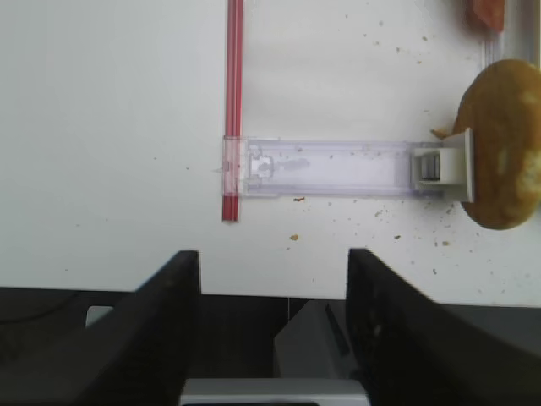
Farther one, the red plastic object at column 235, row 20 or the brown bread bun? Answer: the red plastic object
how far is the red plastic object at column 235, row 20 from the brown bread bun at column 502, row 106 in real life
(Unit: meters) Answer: around 0.169 m
